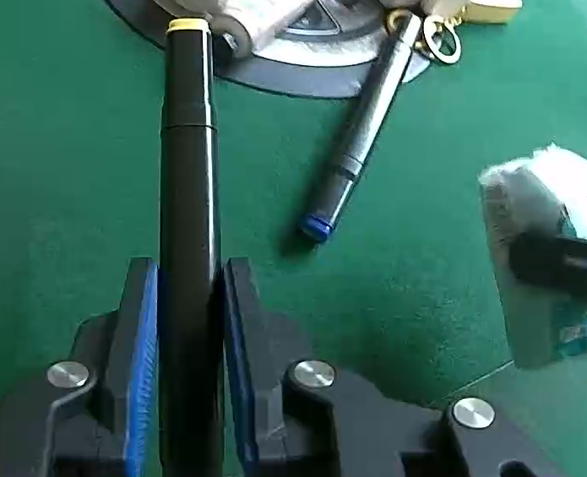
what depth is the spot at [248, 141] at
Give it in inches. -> 8.6 in
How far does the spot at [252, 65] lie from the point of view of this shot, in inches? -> 9.2 in
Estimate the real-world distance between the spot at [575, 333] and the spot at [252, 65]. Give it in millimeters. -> 181 mm
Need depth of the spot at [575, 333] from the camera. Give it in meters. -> 0.156 m
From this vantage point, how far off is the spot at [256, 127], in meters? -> 0.223 m
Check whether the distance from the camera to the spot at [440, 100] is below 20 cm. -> No
